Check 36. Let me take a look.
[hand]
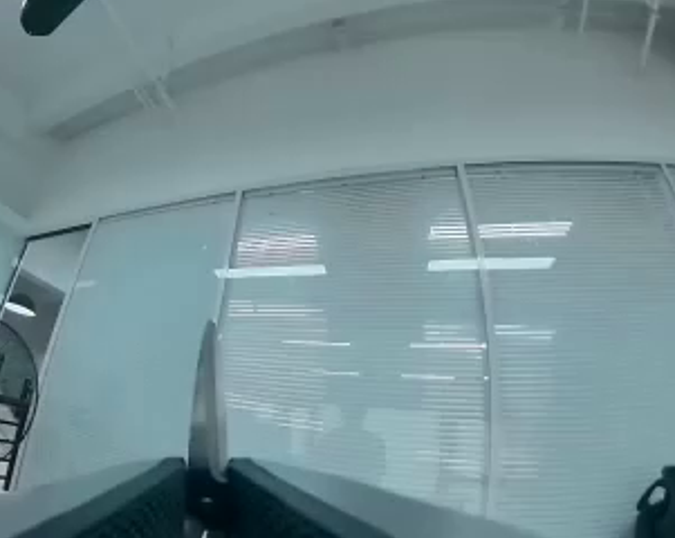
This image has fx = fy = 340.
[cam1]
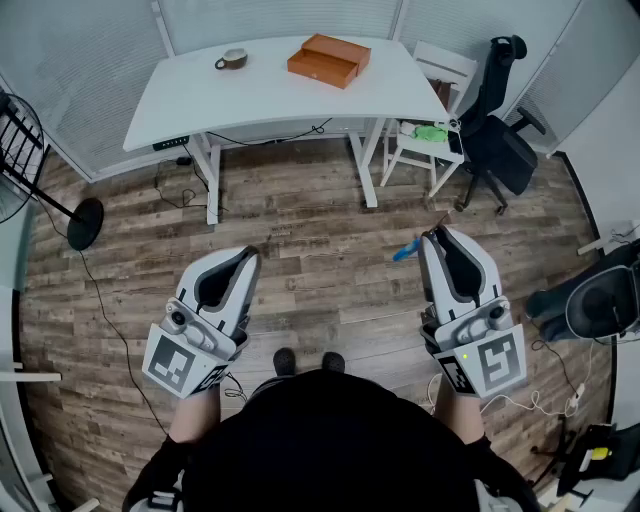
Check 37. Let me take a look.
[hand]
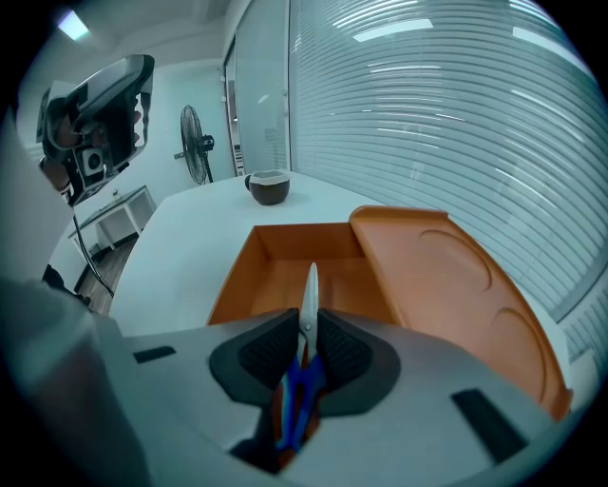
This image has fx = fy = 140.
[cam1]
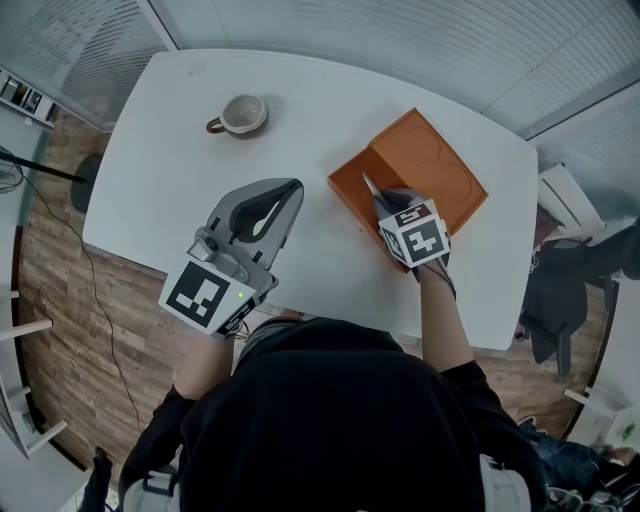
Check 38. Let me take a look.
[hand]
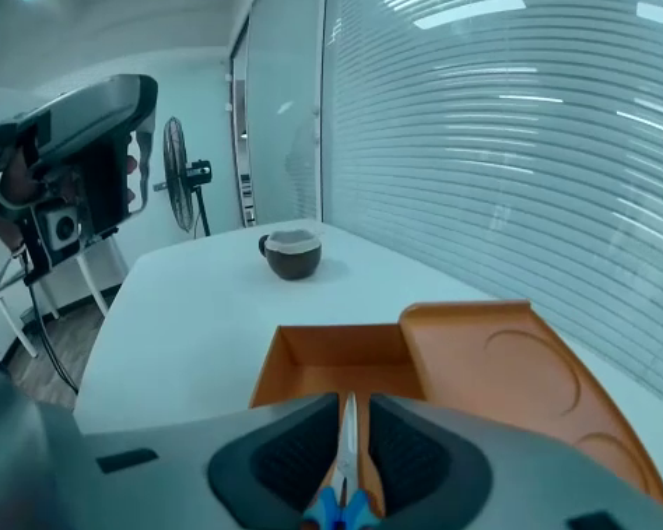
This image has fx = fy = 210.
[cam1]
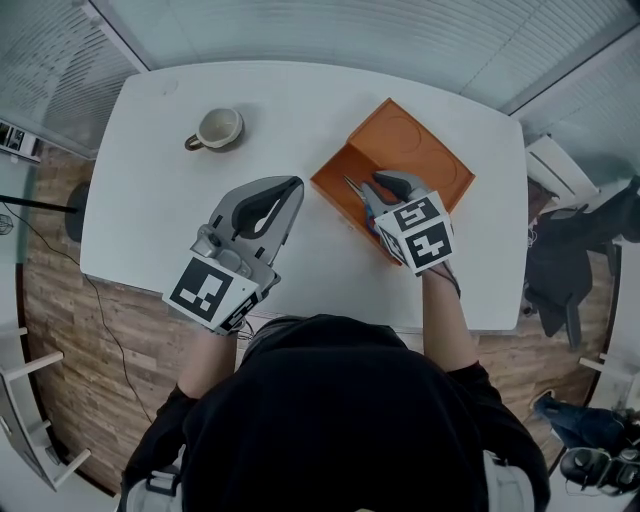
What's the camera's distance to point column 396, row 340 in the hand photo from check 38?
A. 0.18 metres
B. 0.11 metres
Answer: A
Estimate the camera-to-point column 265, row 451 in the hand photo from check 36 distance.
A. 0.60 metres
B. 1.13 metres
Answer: B
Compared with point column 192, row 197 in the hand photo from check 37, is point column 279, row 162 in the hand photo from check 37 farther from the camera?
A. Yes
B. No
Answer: A
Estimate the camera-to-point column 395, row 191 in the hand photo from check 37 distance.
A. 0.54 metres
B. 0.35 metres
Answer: B
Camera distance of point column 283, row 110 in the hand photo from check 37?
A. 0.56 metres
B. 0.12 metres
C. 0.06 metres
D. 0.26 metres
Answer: A
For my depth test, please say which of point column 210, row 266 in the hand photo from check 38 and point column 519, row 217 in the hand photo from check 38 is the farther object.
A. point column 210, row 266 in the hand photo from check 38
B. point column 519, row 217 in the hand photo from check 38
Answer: A
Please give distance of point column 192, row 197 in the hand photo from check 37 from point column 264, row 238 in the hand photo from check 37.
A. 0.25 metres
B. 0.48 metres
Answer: B
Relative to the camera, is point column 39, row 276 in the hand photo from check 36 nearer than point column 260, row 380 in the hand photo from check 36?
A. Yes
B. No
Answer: B
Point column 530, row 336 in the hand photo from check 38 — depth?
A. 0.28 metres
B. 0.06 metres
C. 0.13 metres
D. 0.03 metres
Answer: C
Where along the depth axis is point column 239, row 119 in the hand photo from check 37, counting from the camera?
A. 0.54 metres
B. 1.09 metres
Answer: B
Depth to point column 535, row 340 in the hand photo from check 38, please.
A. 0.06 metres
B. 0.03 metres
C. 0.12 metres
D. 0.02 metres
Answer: C
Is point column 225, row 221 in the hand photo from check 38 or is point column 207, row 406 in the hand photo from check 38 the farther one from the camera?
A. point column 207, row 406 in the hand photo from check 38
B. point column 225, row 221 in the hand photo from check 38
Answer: B
